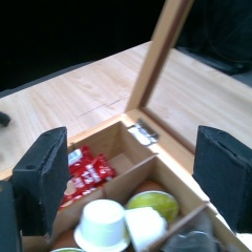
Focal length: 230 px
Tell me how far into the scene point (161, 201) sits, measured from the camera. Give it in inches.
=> 9.1 inches
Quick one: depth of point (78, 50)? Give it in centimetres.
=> 126.1 centimetres
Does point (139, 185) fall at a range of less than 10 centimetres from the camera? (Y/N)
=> N
